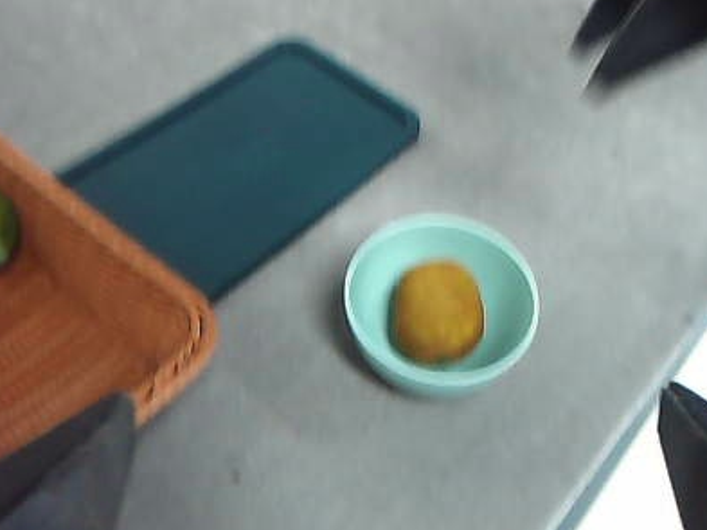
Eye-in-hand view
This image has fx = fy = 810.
Q: Between pixel column 412, row 304 and pixel column 533, row 189, which is at greater depth?
A: pixel column 533, row 189
Q: For this image, is the camera closer to pixel column 563, row 272 or not, when compared with pixel column 358, row 512? True or false?
A: False
Q: Is pixel column 0, row 88 farther from the camera than pixel column 493, row 306? True or false?
A: True
